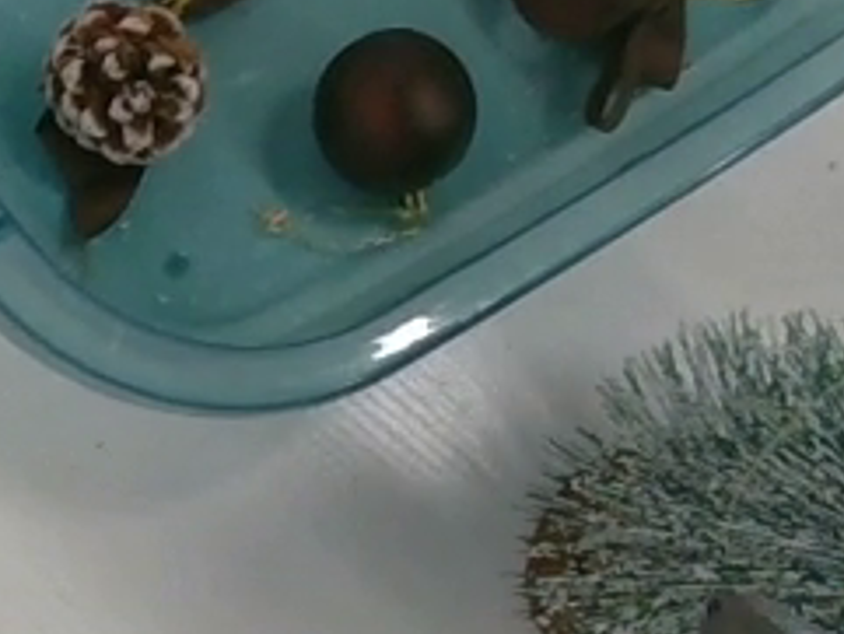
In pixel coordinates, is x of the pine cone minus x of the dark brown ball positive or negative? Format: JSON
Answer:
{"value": "negative"}
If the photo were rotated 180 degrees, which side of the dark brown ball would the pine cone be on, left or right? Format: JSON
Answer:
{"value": "right"}
